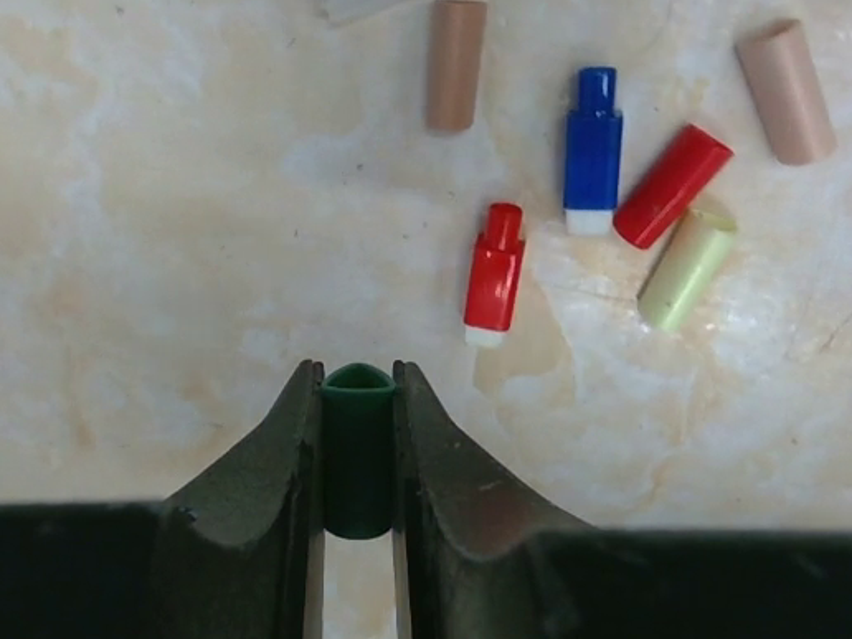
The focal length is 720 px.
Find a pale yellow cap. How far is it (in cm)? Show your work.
Pixel: (707, 233)
Edges: (655, 327), (719, 210)
Size in the image = √((719 - 655)² + (327 - 210)²) = 133 px
Real size ≈ 3.3 cm
Depth = focal length × real size / size in the image = 720 × 3.3 / 133 = 17.9 cm
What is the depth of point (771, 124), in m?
0.161
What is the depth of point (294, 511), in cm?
7.6
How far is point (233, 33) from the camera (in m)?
0.192
